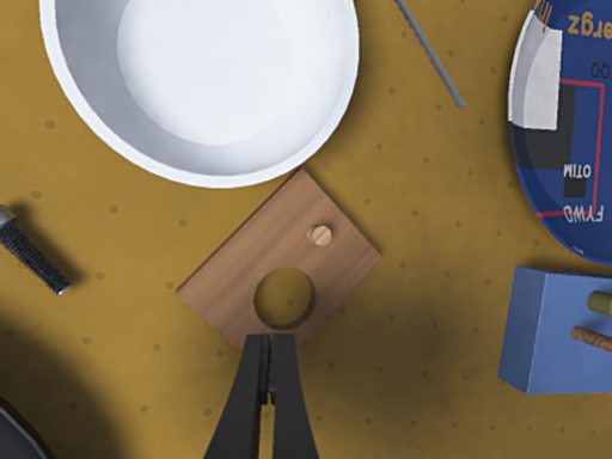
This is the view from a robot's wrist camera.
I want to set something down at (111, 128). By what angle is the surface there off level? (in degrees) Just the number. 75
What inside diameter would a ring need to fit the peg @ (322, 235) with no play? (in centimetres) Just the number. 0.8
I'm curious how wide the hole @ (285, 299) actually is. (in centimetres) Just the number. 2.8
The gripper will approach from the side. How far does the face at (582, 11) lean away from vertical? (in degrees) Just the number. 89
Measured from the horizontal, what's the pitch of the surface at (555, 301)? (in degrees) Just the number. 0
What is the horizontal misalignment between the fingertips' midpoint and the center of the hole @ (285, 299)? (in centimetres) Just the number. 1.6
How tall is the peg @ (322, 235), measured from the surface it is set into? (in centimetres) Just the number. 0.8
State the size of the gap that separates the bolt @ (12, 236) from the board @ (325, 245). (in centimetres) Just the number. 3.6
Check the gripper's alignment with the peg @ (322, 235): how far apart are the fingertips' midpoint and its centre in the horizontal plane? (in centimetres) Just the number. 4.1
